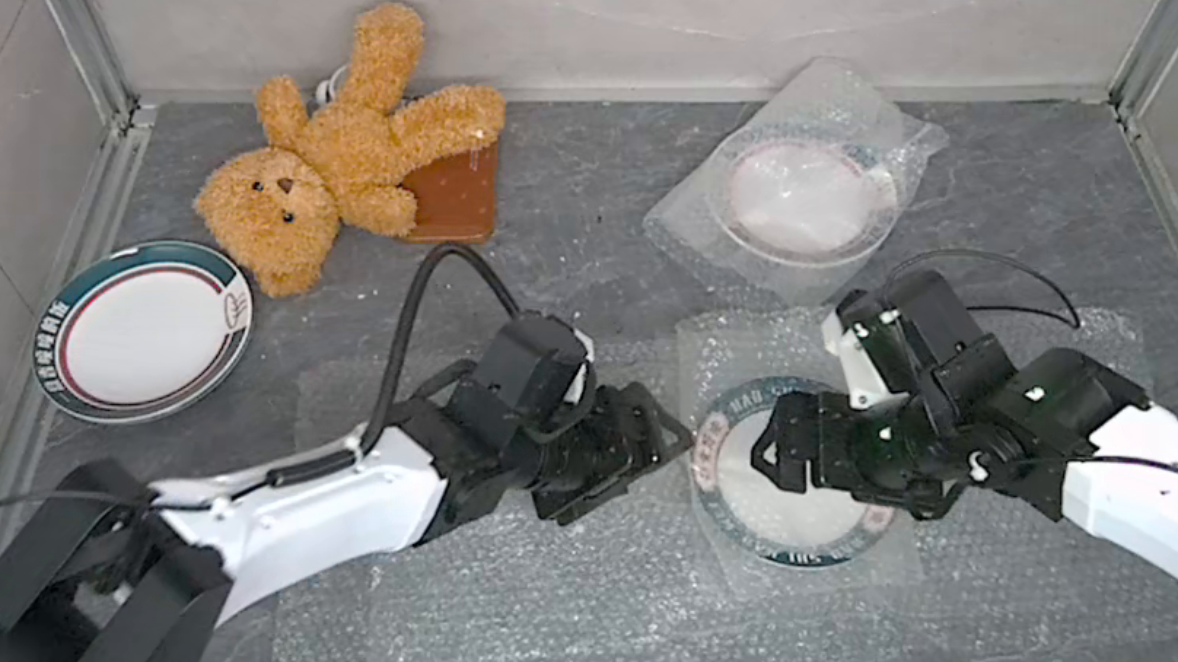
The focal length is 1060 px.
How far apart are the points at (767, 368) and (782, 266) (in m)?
0.12
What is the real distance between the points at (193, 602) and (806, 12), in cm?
92.6
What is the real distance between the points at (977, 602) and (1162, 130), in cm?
67.2
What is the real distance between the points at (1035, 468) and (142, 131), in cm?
102.1
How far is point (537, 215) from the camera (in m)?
1.13
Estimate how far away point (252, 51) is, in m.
1.21
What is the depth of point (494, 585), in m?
0.87
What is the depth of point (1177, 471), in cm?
52.2
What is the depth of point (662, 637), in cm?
84.1
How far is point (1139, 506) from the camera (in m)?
0.52
